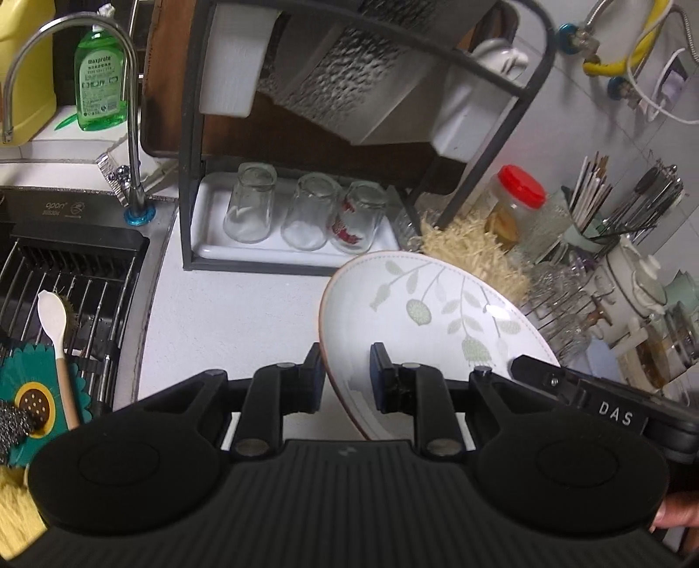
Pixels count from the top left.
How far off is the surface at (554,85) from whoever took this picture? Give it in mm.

About 377mm.

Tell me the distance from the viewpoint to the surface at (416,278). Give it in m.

About 0.233m from the camera.

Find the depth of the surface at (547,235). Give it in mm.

511mm from the camera.

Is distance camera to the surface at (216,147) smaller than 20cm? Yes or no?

No

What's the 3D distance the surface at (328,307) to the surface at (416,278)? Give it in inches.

That's roughly 3.4in.

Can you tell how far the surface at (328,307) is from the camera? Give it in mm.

The depth is 171mm.

